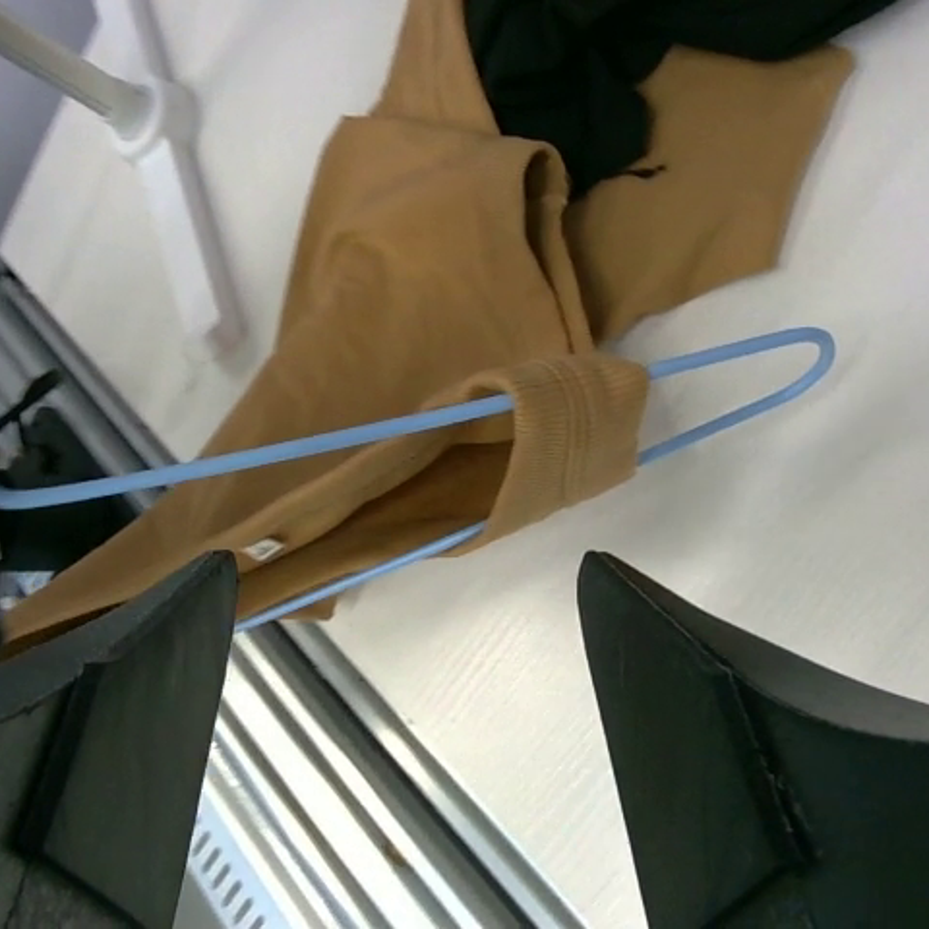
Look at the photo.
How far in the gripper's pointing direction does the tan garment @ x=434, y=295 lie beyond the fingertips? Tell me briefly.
19.5 centimetres in the pointing direction.
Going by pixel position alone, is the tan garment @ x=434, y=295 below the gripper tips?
No.
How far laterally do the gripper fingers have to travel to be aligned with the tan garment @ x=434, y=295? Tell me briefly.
Should be 1.2 centimetres to the right.
